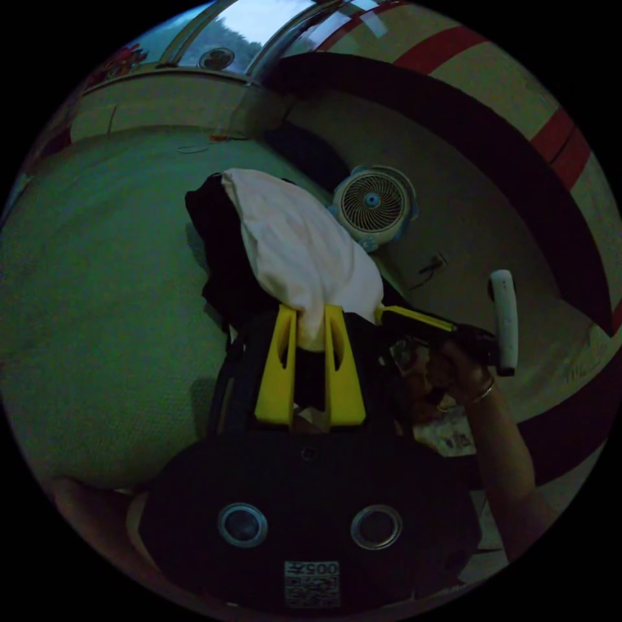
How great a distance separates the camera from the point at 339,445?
49 millimetres

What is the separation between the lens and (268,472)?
0.136 ft

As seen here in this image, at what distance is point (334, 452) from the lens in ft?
0.154

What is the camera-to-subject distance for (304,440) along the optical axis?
5.0cm

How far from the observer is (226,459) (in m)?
0.043

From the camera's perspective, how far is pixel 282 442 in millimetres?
49

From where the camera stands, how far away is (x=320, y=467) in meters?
0.043

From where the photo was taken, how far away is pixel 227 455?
44mm
